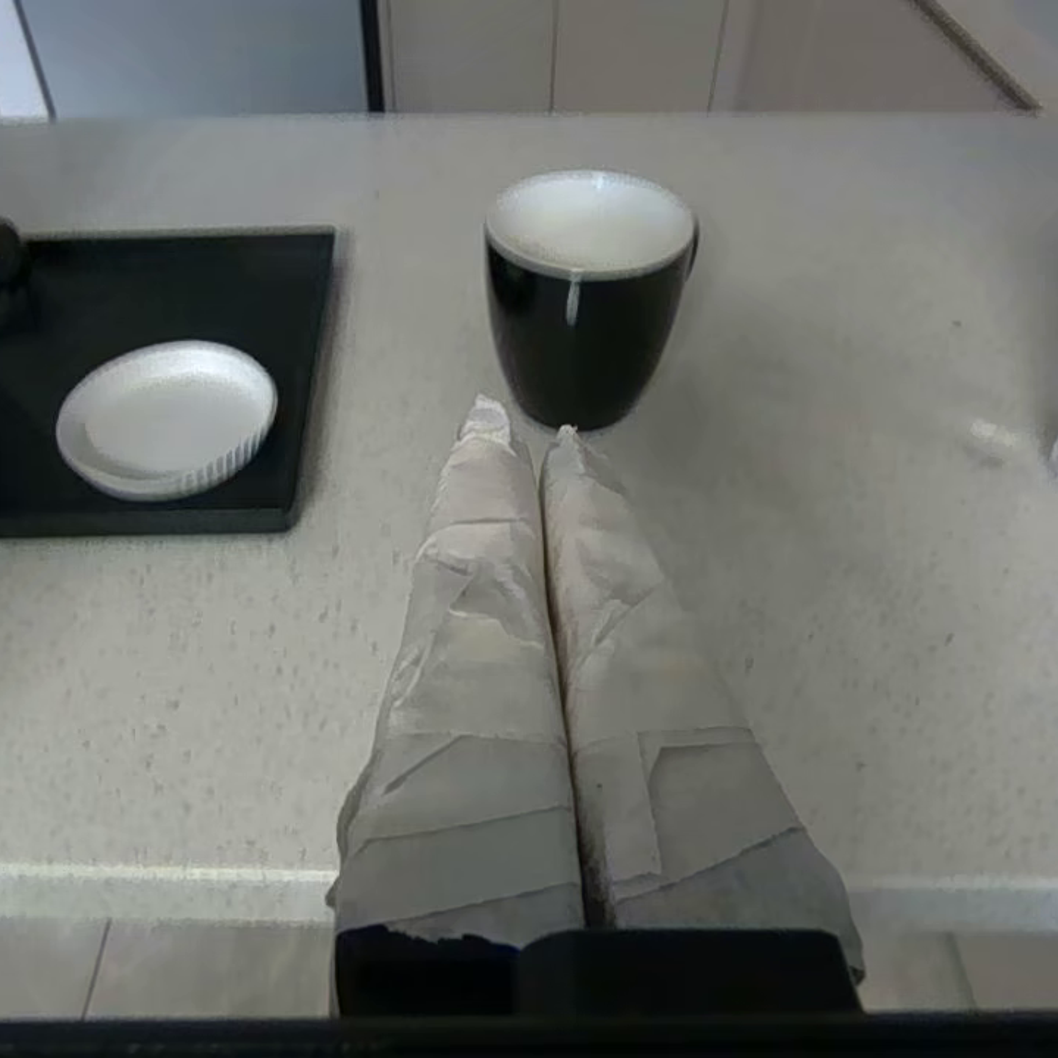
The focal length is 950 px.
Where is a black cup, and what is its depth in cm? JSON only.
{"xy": [589, 232], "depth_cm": 41.8}
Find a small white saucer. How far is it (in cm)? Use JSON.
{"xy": [165, 416], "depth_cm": 43.0}
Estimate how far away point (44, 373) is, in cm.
46.1
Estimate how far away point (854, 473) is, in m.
0.423
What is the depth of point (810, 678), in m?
0.353
